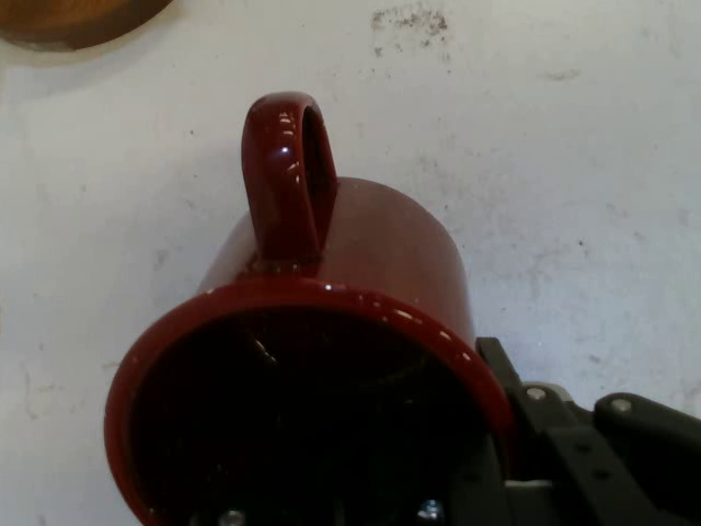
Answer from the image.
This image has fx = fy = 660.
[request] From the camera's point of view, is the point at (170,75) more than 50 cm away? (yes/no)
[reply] no
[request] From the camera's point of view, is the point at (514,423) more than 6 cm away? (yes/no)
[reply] yes
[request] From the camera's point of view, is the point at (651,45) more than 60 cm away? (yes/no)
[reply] no
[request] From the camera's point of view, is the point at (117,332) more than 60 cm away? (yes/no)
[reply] no
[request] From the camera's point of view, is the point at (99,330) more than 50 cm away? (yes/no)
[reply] no
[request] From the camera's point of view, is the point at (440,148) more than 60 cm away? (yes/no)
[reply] no
